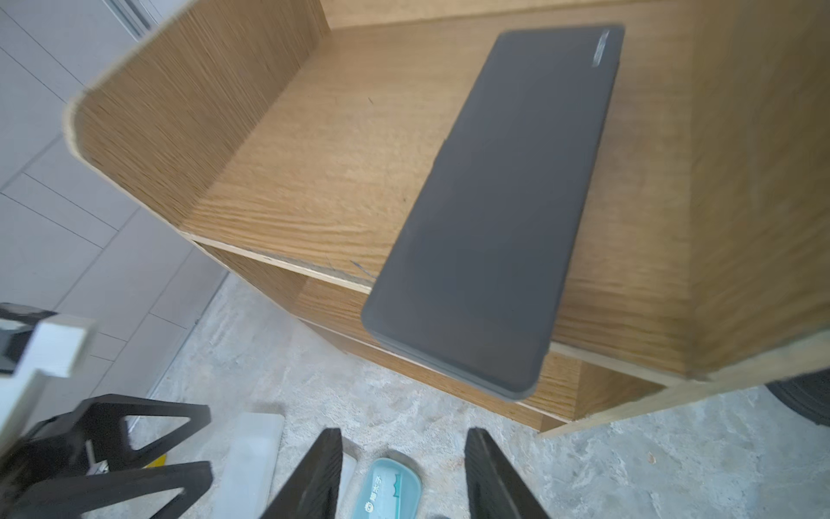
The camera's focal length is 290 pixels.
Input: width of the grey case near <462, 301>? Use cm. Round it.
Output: 7 centimetres.
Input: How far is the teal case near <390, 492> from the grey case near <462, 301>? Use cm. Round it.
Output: 37 centimetres.
